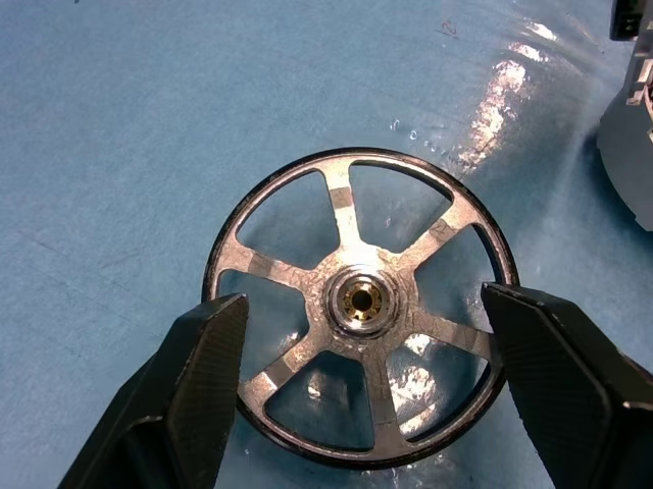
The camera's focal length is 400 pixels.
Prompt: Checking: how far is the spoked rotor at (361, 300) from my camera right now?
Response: 99 mm

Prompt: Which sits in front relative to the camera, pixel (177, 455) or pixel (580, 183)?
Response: pixel (177, 455)

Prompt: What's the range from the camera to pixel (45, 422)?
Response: 123 mm

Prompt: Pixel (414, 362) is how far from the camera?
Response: 125 mm

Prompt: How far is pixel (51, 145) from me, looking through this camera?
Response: 162 mm

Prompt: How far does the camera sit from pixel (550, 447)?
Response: 73 mm

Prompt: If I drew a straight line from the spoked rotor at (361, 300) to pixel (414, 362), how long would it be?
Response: 39 mm

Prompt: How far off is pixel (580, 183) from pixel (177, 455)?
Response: 165 mm

